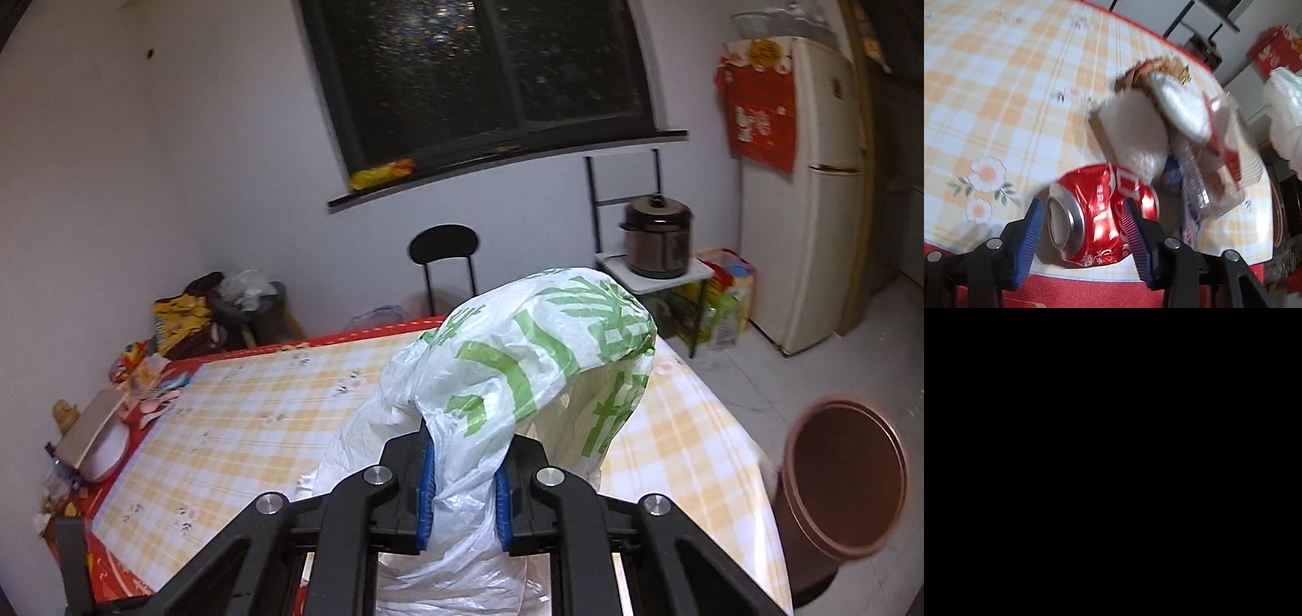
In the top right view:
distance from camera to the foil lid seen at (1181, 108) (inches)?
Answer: 8
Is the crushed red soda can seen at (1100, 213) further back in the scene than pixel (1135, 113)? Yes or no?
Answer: No
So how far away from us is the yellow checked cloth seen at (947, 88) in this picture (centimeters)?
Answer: 19
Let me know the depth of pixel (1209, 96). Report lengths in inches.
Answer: 21
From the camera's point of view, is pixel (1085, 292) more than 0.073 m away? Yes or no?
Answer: Yes
